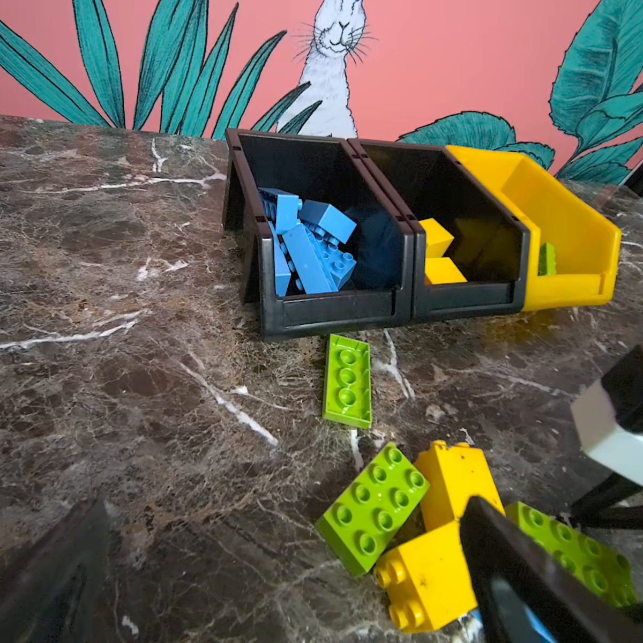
Q1. Pulling the yellow lego near (438, 237) to centre it in the picture: is the trailing edge its right or left side?
A: right
B: left
A1. A: right

Q2. A tool is carried from the blue lego near (281, 204) straight over to the yellow lego near (438, 237). Does it head right or left in the picture?
A: right
B: left
A2. A: right

Q3. If the green brick near (360, 523) and the blue lego near (281, 204) were towed in a line straight toward the camera, would the blue lego near (281, 204) be in front?
A: yes
B: no
A3. B: no

Q4. If both were the same real size, which would look bigger in the photo: the green brick near (360, 523) or the yellow lego near (438, 237)?
A: the green brick
B: the yellow lego
A4. A: the green brick

